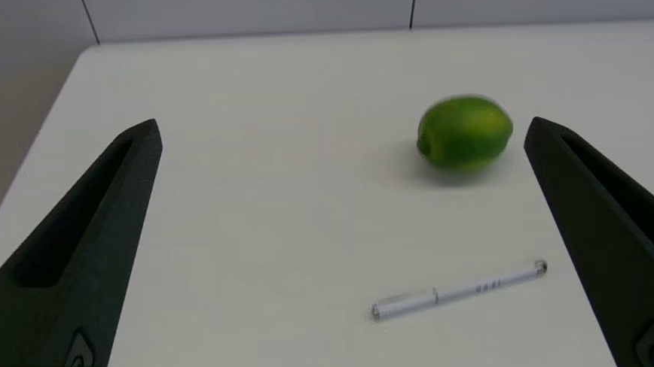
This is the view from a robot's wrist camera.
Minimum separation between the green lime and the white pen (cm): 9 centimeters
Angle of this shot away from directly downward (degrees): 41°
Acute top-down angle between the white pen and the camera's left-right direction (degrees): 16°
